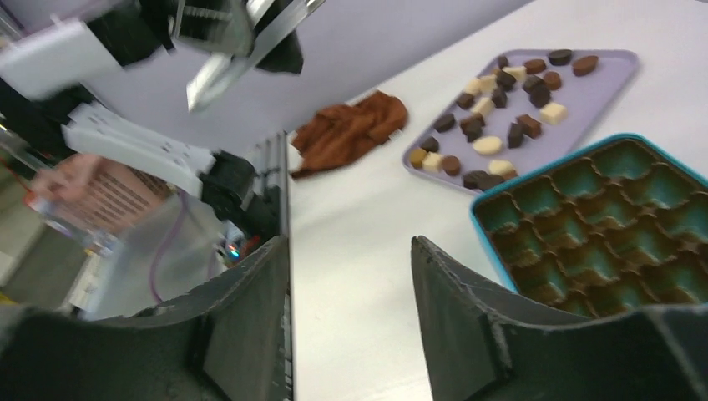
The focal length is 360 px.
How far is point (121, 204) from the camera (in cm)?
88.3
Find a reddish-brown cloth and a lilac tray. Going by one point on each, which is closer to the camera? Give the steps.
Reddish-brown cloth: pixel (347, 129), depth ≈ 67.9 cm
Lilac tray: pixel (586, 95), depth ≈ 49.4 cm
Compare the depths: 49.4 < 67.9
Answer: lilac tray
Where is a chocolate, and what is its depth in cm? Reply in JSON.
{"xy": [558, 56], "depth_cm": 55.5}
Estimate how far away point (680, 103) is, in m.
0.423
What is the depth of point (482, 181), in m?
0.458
